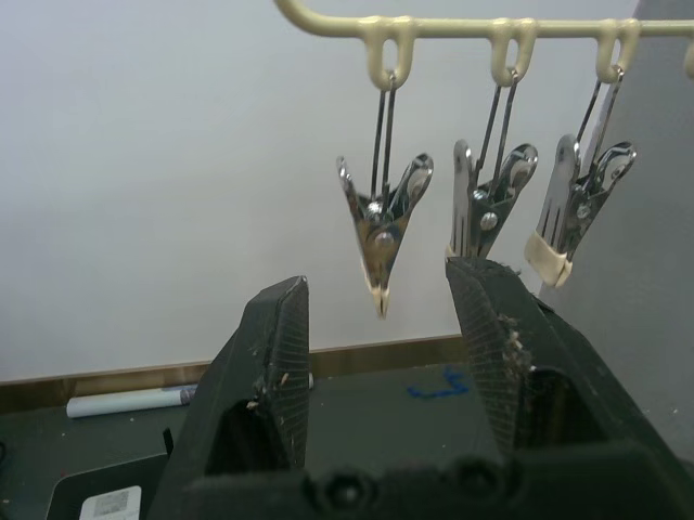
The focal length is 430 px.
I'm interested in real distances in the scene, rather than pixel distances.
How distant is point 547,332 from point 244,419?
5.0cm

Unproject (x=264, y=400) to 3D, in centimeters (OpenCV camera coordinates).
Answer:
(-1.3, 2.2, 6.5)

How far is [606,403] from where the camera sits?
6.3 centimetres

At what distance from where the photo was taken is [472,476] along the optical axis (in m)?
0.054

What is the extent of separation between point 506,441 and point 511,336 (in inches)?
0.69

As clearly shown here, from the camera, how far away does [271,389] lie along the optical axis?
0.067 meters

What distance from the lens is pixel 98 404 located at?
93.3 centimetres

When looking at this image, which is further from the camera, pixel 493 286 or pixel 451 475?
pixel 493 286

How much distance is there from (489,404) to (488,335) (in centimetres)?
1.3

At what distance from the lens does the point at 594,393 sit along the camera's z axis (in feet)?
0.206

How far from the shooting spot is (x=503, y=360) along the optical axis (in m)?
0.070

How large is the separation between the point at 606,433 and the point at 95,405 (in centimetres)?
109.1

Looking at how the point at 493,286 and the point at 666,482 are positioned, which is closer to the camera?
the point at 666,482

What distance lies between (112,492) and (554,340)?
3.258ft

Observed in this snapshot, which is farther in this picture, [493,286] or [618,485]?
[493,286]

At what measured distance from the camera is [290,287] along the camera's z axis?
0.309 ft

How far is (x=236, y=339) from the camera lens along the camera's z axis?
0.076 m

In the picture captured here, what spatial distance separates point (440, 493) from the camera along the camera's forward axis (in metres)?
0.053

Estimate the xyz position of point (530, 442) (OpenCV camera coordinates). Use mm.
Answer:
(29, 29, 68)

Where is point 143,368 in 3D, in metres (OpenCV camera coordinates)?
(-0.453, 0.248, 0.951)

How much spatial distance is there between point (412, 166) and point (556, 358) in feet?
0.536
